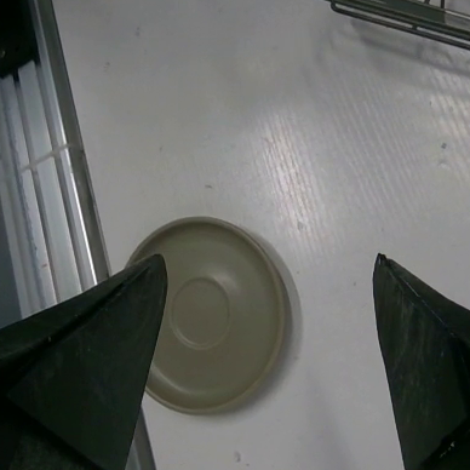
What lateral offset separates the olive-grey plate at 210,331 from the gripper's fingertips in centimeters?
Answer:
Left by 5.2 centimeters.
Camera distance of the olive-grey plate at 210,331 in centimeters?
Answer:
About 35.7 centimeters.
